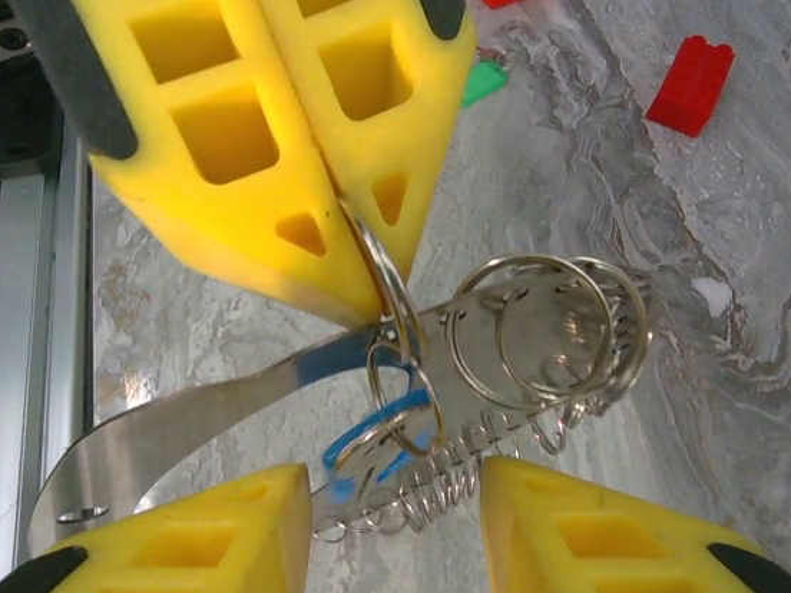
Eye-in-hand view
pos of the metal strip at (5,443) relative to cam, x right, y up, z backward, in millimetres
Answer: -158, -69, -227
